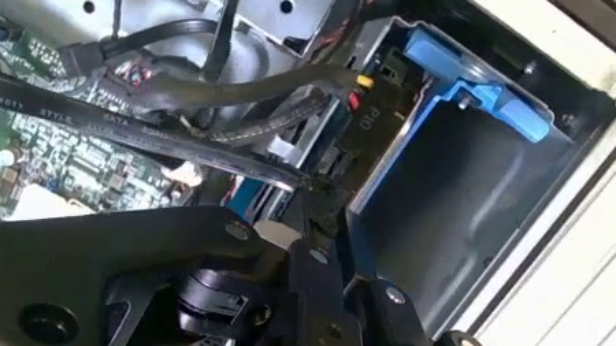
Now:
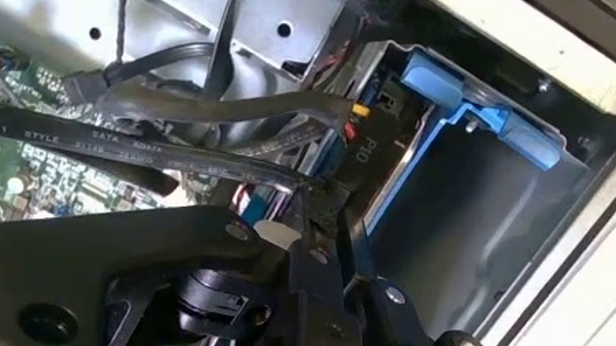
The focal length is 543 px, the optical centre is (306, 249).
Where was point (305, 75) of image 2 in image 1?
[305, 52]
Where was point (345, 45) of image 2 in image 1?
[344, 24]
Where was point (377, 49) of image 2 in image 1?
[381, 25]
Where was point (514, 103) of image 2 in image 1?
[507, 79]
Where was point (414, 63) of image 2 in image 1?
[416, 38]
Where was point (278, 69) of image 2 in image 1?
[280, 45]
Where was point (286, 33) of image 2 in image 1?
[288, 10]
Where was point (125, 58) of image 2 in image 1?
[120, 32]
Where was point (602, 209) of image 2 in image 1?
[586, 179]
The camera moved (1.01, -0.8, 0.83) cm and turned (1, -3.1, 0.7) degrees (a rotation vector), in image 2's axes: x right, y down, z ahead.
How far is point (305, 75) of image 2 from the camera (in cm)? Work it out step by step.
In image 1: (305, 52)
Lens distortion: small
Without the rotation = (305, 52) rotated by (-1, 3.1, -0.7) degrees = (332, 62)
Disparity in x = 332 - 305 = 27 px
Pixels from centre = 332 - 306 = 26 px
Depth = (focal length × move right - pixels from centre × move ahead) / disparity = (543 × 1.01 - 26 × 0.83) / 27 = (548.43 - 21.58) / 27 = 526.85 / 27 = 19.5 cm
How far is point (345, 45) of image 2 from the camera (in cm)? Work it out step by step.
In image 1: (344, 24)
Lens distortion: small
Without the rotation = (344, 24) rotated by (-1, 3.1, -0.7) degrees = (371, 33)
Disparity in x = 371 - 345 = 26 px
Pixels from centre = 371 - 306 = 65 px
Depth = (focal length × move right - pixels from centre × move ahead) / disparity = (543 × 1.01 - 65 × 0.83) / 26 = (548.43 - 53.95) / 26 = 494.48 / 26 = 19.0 cm
